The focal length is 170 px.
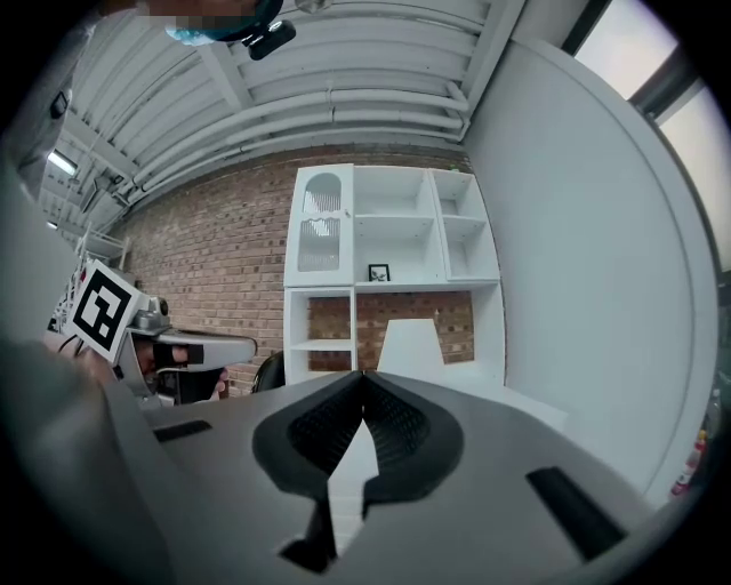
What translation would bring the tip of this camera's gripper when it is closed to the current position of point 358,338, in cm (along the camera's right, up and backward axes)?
(-4.0, -22.6, -84.9)

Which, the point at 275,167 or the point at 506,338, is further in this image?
the point at 275,167

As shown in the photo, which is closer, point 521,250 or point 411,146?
point 521,250

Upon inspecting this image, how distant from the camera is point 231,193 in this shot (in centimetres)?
113.2

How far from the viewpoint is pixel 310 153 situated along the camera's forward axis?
3.914 feet

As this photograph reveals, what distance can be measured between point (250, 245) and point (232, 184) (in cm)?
72.5

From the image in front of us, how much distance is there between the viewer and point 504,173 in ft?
2.745

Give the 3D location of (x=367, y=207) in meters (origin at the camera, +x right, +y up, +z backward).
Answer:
(0.006, 0.509, -1.009)

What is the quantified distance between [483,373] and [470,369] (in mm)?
80

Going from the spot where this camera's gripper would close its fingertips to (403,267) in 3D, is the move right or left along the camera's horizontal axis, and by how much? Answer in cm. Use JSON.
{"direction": "right", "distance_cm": 21.8}

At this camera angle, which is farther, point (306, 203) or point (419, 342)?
point (306, 203)

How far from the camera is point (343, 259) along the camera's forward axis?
699 mm

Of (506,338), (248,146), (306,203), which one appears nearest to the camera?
(306,203)

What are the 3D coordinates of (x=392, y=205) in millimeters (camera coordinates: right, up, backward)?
(164, 532, -1018)

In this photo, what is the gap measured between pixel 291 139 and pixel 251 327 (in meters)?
1.490

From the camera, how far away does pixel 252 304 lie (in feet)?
3.232

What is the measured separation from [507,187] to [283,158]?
5.672 feet

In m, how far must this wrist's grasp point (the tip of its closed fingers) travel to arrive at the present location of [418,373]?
0.440

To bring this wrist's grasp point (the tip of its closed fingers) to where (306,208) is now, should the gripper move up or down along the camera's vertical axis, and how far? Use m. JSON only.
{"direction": "up", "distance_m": 0.433}

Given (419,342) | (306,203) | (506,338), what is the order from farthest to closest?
1. (506,338)
2. (306,203)
3. (419,342)

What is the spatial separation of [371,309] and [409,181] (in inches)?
30.55

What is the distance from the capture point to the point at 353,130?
1.073m

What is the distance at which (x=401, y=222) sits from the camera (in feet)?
2.613

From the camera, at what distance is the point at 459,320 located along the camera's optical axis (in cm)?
97.9

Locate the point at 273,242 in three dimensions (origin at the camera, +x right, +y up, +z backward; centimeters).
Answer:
(-61.9, 31.2, -105.2)

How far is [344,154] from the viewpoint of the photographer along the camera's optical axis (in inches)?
46.68

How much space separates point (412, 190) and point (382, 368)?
3.258 ft
